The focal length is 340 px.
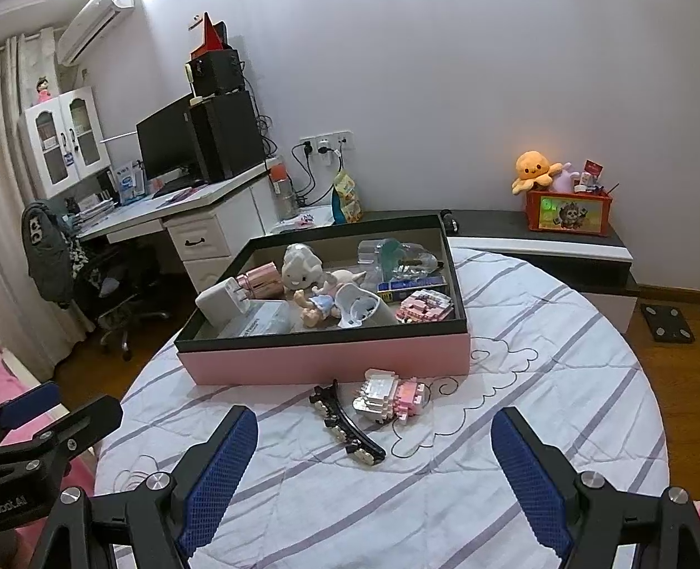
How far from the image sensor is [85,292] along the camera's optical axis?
1.51 m

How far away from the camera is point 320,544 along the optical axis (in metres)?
0.18

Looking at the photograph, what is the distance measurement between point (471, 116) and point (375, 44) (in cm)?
49.1

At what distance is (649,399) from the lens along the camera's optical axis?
197 millimetres

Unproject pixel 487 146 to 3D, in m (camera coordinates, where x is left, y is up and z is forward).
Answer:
(-0.543, 0.574, 1.236)

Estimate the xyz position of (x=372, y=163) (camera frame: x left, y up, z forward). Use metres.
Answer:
(-0.093, 0.535, 1.451)

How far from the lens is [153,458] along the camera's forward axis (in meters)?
0.25

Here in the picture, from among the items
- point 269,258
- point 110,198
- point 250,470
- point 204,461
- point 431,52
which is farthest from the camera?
point 110,198

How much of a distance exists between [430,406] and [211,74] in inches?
57.78

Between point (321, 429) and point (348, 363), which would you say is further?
point (348, 363)

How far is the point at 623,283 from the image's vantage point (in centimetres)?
94.8

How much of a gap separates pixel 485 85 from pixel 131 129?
2.08 meters

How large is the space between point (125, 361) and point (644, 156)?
2.80 metres

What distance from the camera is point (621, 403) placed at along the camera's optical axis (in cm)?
20.3

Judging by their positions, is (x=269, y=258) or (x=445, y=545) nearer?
(x=445, y=545)

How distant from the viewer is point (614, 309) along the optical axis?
3.220 feet

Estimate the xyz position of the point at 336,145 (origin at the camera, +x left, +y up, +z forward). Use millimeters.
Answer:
(65, 624, 1456)

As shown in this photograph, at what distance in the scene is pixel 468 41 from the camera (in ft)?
3.37

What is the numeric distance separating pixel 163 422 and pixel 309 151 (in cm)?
142.3

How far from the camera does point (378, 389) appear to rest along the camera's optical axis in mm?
259

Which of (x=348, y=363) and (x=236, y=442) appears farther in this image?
(x=348, y=363)

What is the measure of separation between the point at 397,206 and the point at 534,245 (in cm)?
66.0

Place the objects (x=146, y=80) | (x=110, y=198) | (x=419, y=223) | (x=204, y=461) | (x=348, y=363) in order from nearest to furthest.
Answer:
(x=204, y=461) → (x=348, y=363) → (x=419, y=223) → (x=146, y=80) → (x=110, y=198)
